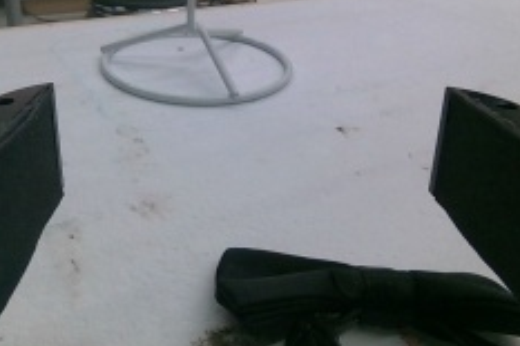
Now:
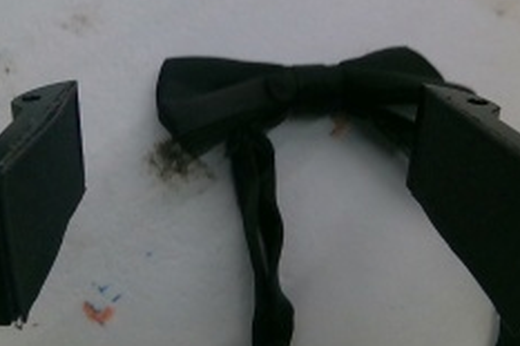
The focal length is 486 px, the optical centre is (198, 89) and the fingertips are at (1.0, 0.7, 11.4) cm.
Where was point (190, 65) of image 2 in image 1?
[252, 255]
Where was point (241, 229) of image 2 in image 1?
out of view
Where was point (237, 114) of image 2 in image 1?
[301, 297]
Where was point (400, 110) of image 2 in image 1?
[489, 337]
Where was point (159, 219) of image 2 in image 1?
out of view
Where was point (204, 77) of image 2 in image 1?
[266, 263]
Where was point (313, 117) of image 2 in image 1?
[382, 331]
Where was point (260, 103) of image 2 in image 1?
[325, 291]
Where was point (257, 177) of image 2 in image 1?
out of view
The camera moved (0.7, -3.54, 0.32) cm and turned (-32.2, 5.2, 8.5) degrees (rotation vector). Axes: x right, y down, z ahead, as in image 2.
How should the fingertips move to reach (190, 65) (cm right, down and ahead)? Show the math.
Same point in image 1: (252, 255)
Lens distortion: small
Without the rotation = (252, 255) rotated by (32.2, -5.2, -8.5) degrees = (209, -32)
Parallax in y = -32 - 65 = -97 px
Pixels from centre = -32 - 89 = -121 px
Depth = (focal length × move down - pixels from centre × move ahead) / parallax = (486 × (-3.54) - (-121) × 0.32) / (-97) = (-1720.44 - (-38.72)) / (-97) = -1681.72 / (-97) = 17.3 cm
Right of the camera = (x - centre x) × depth / focal length = (190 - 198) × 17.3 / 486 = -0.3 cm
Down from the camera = (y - centre y) × depth / focal length = (65 - 89) × 17.3 / 486 = -0.9 cm
Offset = (right, down, depth) - fingertips = (-0.3, -0.9, 17.3) - (1.0, 0.7, 11.4) = (-1.3, -1.6, 5.9) cm
Between the fingers? no
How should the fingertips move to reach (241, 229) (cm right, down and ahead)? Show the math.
Same point in image 1: out of view, so can't triangulate
Depth by eye ≈ 15.0 cm
Right of the camera = (x - centre x) × depth / focal length = (241 - 198) × 15.0 / 486 = 1.3 cm
Down from the camera = (y - centre y) × depth / focal length = (229 - 89) × 15.0 / 486 = 4.3 cm
Offset = (right, down, depth) - fingertips = (1.3, 4.3, 15.0) - (1.0, 0.7, 11.4) = (0.3, 3.6, 3.6) cm
Between the fingers? no
